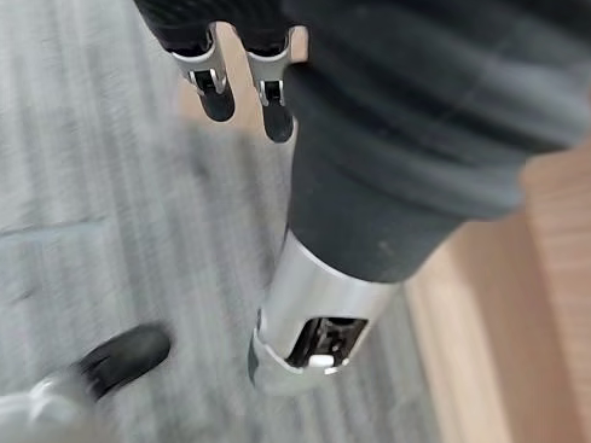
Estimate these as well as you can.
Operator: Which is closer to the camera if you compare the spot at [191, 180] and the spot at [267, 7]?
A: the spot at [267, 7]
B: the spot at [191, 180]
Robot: A: the spot at [267, 7]
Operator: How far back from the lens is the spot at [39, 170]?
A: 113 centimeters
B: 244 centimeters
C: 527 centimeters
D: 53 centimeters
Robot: D: 53 centimeters
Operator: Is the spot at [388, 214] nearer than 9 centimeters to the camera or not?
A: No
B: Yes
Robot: B: Yes
